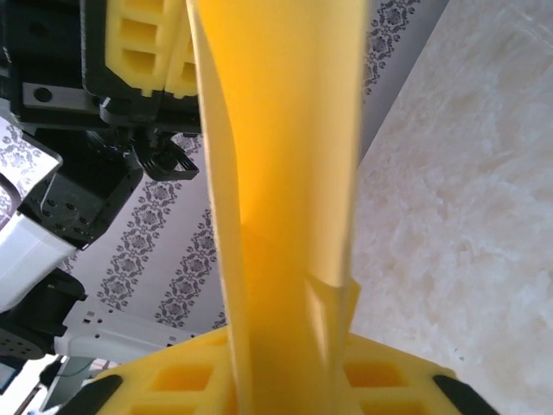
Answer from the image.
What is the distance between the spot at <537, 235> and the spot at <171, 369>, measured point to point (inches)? 12.6 in
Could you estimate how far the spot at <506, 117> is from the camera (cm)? 37.2 cm
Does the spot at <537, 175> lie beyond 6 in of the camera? yep
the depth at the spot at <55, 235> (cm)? 26.6 cm
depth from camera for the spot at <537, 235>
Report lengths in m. 0.282 m
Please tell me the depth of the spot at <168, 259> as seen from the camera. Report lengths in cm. 73.8 cm
